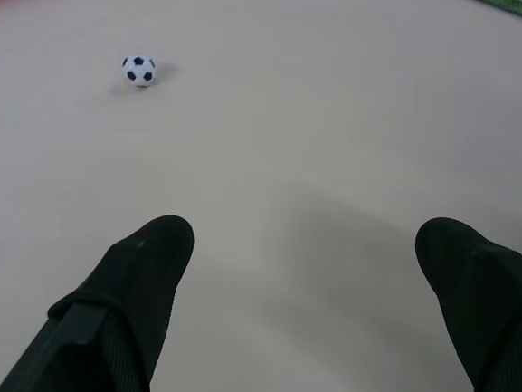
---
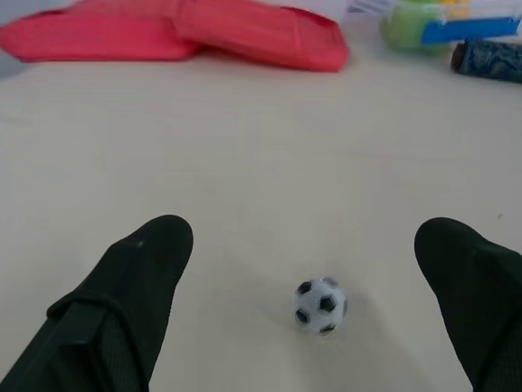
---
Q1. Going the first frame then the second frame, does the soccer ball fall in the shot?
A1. Yes.

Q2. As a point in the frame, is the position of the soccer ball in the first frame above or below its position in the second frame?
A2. Above.

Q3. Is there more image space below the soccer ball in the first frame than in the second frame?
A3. Yes.

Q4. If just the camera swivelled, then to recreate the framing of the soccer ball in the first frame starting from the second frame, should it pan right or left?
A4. Right.

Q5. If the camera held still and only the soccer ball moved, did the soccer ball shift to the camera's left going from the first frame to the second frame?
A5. No.

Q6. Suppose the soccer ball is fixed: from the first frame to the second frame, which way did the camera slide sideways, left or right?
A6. Left.

